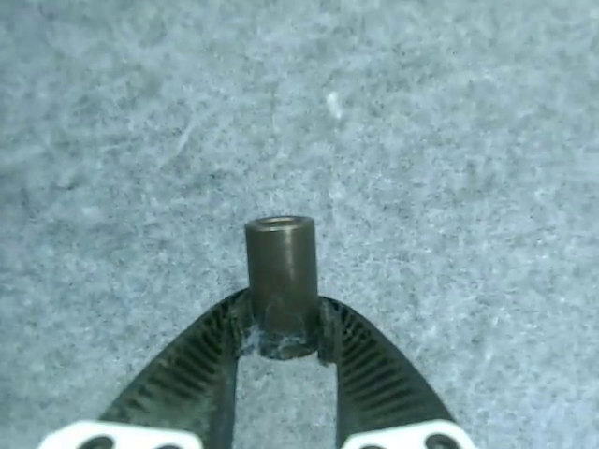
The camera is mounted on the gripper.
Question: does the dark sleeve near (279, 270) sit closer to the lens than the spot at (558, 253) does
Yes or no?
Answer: yes

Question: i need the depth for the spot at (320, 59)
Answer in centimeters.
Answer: 14.6 cm

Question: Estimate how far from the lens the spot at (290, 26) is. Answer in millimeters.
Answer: 146 mm

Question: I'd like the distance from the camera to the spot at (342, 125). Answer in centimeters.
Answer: 14.8 cm

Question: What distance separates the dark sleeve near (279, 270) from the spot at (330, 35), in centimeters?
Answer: 8.9 cm

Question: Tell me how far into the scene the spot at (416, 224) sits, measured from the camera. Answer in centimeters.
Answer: 15.1 cm

